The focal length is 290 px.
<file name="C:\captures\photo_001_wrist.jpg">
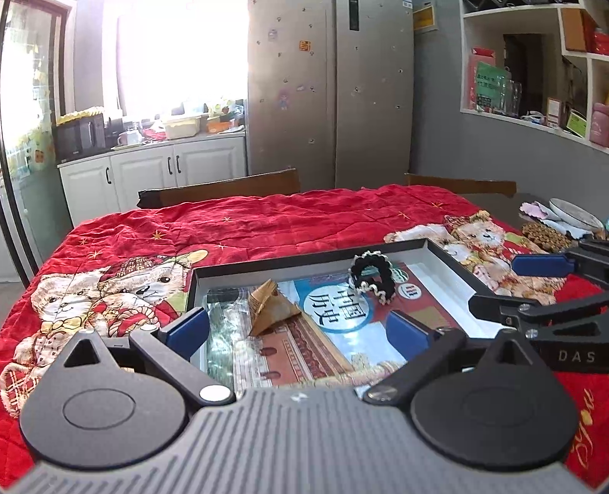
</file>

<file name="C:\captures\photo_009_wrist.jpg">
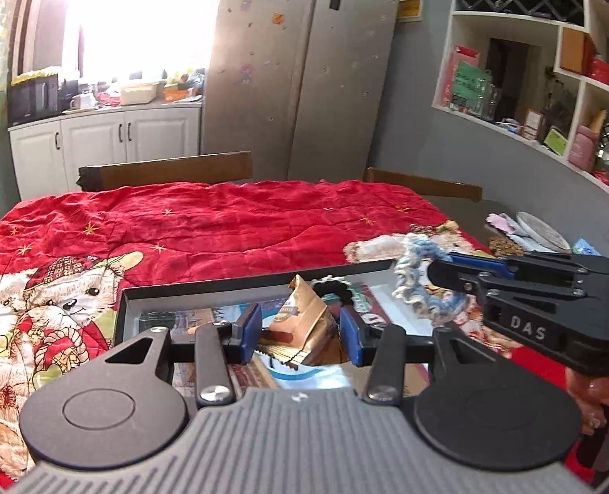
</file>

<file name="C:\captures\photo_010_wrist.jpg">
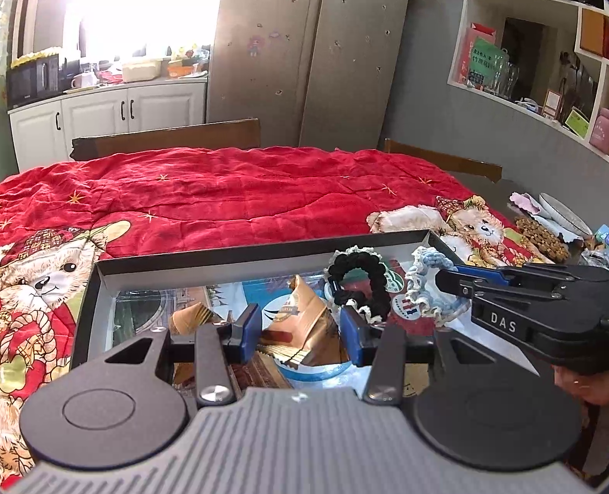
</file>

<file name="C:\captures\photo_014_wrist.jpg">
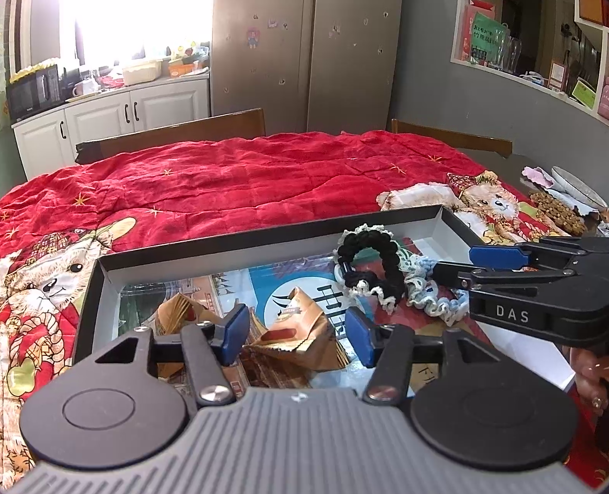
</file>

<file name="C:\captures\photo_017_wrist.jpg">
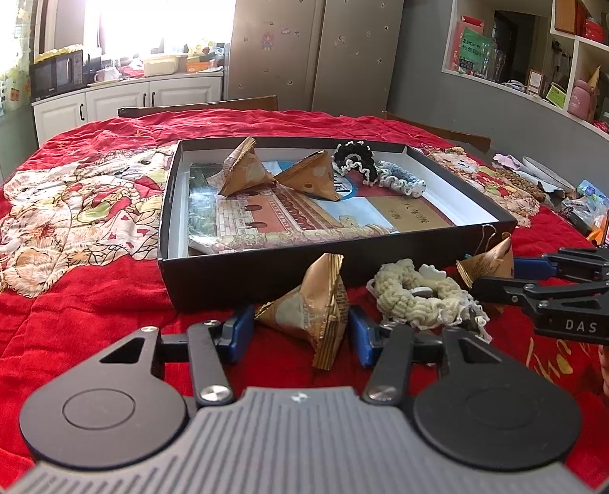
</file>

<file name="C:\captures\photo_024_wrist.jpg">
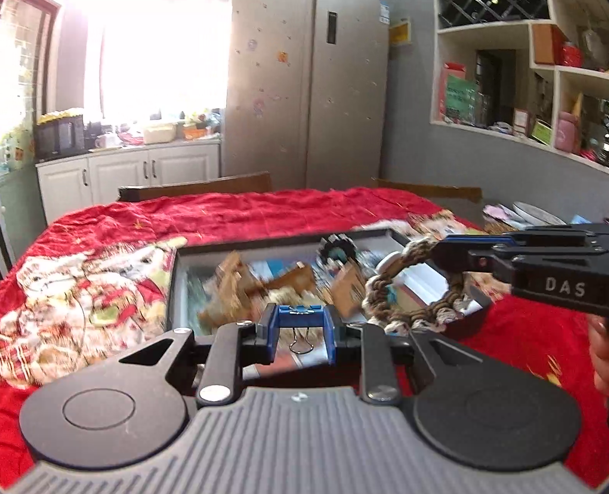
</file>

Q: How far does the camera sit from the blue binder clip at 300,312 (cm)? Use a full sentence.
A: From the viewpoint of this photo, the blue binder clip at 300,312 is 13.0 cm away.
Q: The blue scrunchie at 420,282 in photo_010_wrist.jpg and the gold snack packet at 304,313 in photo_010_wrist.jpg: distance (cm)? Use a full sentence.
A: A straight line from the blue scrunchie at 420,282 in photo_010_wrist.jpg to the gold snack packet at 304,313 in photo_010_wrist.jpg would be 11.3 cm long.
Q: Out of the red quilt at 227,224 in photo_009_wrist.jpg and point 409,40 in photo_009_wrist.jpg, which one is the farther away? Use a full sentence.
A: Of the red quilt at 227,224 in photo_009_wrist.jpg and point 409,40 in photo_009_wrist.jpg, the camera is farther from point 409,40 in photo_009_wrist.jpg.
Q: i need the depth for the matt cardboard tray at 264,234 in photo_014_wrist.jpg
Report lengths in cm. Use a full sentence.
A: In camera coordinates, the matt cardboard tray at 264,234 in photo_014_wrist.jpg has a depth of 22.0 cm.
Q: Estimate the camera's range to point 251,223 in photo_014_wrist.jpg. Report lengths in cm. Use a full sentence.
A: Point 251,223 in photo_014_wrist.jpg appears at a camera distance of 28.5 cm.
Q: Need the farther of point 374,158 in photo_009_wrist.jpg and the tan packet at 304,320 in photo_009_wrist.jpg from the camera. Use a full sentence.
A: Checking point 374,158 in photo_009_wrist.jpg against the tan packet at 304,320 in photo_009_wrist.jpg, the farther from the camera turns out to be point 374,158 in photo_009_wrist.jpg.
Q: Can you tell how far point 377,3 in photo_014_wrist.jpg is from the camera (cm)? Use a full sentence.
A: The distance between the camera and point 377,3 in photo_014_wrist.jpg comes out to 97.8 cm.
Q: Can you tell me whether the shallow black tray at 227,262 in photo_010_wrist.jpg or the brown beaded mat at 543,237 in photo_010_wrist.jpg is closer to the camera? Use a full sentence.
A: In the depth comparison of the shallow black tray at 227,262 in photo_010_wrist.jpg and the brown beaded mat at 543,237 in photo_010_wrist.jpg, the closer one is the shallow black tray.
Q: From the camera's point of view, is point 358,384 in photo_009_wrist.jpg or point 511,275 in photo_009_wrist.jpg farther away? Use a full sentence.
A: Of point 511,275 in photo_009_wrist.jpg and point 358,384 in photo_009_wrist.jpg, the more distant from the viewpoint is point 358,384 in photo_009_wrist.jpg.
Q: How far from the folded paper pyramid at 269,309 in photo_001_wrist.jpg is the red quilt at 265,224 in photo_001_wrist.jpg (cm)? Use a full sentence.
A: Between the red quilt at 265,224 in photo_001_wrist.jpg and the folded paper pyramid at 269,309 in photo_001_wrist.jpg, the distance is 25.5 cm.
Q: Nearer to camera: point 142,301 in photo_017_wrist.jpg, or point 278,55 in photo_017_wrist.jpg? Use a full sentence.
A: Of point 142,301 in photo_017_wrist.jpg and point 278,55 in photo_017_wrist.jpg, the one in front from the camera's view is point 142,301 in photo_017_wrist.jpg.
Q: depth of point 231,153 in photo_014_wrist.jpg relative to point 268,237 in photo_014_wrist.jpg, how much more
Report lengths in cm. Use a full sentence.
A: With point 268,237 in photo_014_wrist.jpg set to zero depth, point 231,153 in photo_014_wrist.jpg sits at 19.8 cm.
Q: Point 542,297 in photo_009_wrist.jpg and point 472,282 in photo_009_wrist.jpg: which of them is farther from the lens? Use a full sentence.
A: Out of point 542,297 in photo_009_wrist.jpg and point 472,282 in photo_009_wrist.jpg, the one further from the camera is point 472,282 in photo_009_wrist.jpg.
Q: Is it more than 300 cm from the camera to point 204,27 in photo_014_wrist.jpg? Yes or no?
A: No.
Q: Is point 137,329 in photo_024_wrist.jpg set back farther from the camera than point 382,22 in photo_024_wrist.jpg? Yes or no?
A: No.
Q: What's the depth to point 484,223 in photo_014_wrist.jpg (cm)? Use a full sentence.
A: Measured from the camera, point 484,223 in photo_014_wrist.jpg is 32.3 cm away.
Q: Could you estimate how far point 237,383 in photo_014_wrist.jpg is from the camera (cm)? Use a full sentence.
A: Point 237,383 in photo_014_wrist.jpg lies at roughly 15.5 cm from the camera.
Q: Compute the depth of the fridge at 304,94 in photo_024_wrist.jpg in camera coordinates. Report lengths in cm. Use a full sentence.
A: Looking through the camera, the fridge at 304,94 in photo_024_wrist.jpg is about 134.6 cm away.
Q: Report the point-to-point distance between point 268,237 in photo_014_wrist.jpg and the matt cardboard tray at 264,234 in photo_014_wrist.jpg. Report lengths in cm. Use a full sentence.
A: The real-world distance between point 268,237 in photo_014_wrist.jpg and the matt cardboard tray at 264,234 in photo_014_wrist.jpg is approximately 0.4 cm.
